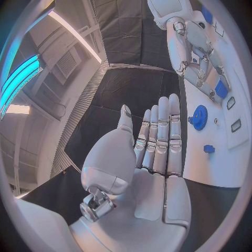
* **the spot at (78, 73) depth (from camera):** 170.8 centimetres
* **the spot at (147, 62) observed depth:** 103.5 centimetres
* **camera proximity the spot at (110, 95) vs the spot at (93, 82):** the spot at (110, 95)
* **distance from camera to the spot at (97, 62):** 165.4 centimetres
* **camera range to the spot at (145, 77):** 95.5 centimetres
* **depth to the spot at (110, 49):** 97.4 centimetres
